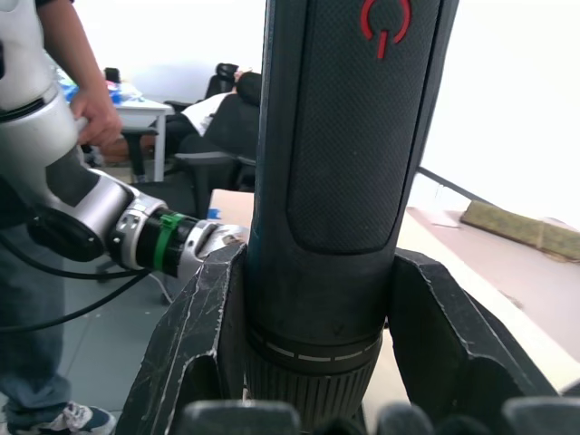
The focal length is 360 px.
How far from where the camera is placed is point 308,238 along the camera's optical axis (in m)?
0.07

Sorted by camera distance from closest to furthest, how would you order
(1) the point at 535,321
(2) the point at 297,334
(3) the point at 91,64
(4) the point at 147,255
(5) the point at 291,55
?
(5) the point at 291,55, (2) the point at 297,334, (4) the point at 147,255, (1) the point at 535,321, (3) the point at 91,64

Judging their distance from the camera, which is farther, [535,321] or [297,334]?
[535,321]

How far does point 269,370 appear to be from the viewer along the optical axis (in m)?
0.09

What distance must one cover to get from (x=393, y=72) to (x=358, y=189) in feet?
0.07

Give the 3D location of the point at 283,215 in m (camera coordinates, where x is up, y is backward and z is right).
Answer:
(0.001, -0.072, -0.003)

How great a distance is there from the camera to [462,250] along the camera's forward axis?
1.903 ft

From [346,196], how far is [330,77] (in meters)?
0.02

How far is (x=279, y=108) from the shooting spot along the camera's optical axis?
0.07 meters

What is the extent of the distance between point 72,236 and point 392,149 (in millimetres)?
278

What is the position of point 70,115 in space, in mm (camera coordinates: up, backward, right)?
(80, -264, -172)

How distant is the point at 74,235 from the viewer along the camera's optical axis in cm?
26.9

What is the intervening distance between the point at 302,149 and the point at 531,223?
0.72 metres

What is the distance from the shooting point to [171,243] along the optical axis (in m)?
0.29

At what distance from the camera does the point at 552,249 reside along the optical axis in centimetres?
61.6

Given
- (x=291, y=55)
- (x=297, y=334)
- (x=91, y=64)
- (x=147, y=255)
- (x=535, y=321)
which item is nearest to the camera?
(x=291, y=55)

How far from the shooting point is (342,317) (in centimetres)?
8.0

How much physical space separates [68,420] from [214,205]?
0.70 m

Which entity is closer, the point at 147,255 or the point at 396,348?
the point at 396,348

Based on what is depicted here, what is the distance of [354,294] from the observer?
0.258 ft

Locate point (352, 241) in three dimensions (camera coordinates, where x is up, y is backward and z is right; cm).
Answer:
(-0.4, -7.3, 1.2)

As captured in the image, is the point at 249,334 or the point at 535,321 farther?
the point at 535,321

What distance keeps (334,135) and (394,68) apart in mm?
15
